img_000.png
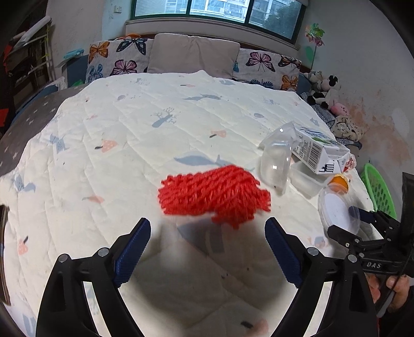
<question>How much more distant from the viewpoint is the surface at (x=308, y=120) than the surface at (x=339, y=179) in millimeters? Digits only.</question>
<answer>171</answer>
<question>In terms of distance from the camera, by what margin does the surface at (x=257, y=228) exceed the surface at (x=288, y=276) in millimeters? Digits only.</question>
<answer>93</answer>
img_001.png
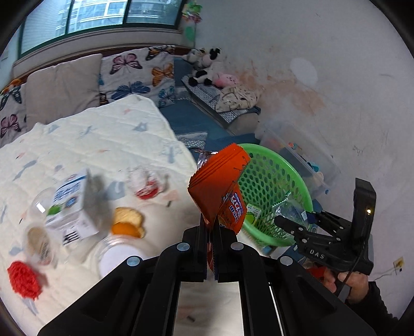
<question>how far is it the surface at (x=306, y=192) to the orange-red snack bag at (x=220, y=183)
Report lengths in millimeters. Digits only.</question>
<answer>373</answer>
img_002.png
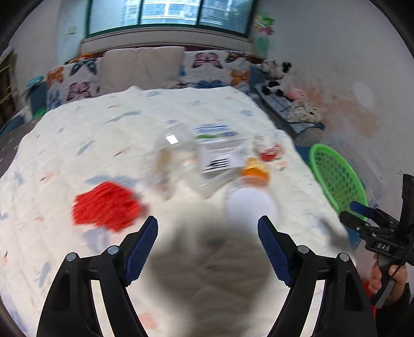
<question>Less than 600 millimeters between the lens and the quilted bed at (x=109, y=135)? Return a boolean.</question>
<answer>true</answer>
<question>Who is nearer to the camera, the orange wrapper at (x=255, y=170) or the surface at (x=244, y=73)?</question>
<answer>orange wrapper at (x=255, y=170)</answer>
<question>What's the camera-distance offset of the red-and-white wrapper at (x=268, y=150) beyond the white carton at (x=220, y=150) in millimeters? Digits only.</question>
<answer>68</answer>
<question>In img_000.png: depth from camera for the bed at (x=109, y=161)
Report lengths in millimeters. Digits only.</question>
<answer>187</answer>
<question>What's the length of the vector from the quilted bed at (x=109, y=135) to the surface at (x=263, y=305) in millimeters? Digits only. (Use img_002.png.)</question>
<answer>391</answer>
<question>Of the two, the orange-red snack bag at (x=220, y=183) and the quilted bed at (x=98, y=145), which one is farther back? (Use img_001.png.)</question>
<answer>quilted bed</answer>
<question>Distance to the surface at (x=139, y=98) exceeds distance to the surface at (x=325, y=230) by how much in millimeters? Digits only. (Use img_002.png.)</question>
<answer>198</answer>
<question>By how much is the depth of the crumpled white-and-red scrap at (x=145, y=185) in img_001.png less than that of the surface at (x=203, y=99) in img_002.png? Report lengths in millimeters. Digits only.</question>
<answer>235</answer>
